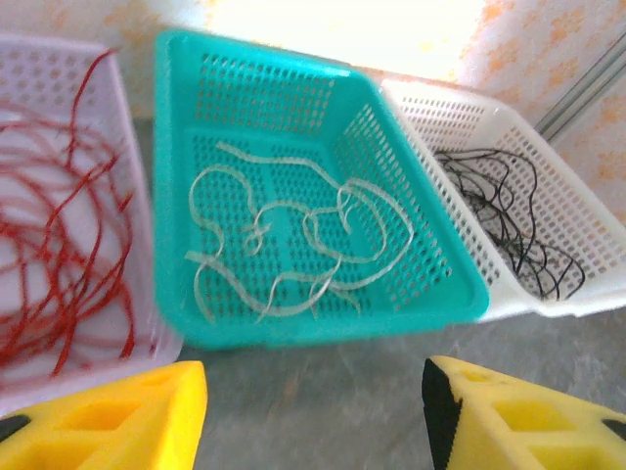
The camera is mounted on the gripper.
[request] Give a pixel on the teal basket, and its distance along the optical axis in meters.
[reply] (323,328), 0.245m
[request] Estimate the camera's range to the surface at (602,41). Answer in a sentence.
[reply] The estimated depth of the surface at (602,41) from the camera is 0.599m.
